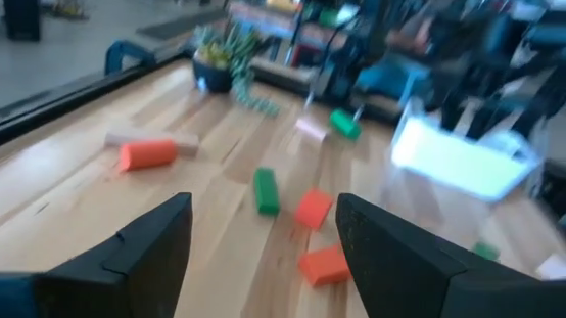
Is a gripper opening of 0.58 in wide enough to fit around the red block seen at (315, 205)?
no

The location of the green bar seen at (267, 200): how do I move the red block seen at (315, 205) there, using the camera's left/right, up/down and forward/back? I need it in inches. Roughly is fine.
2 to the left, 0 up, 0 forward

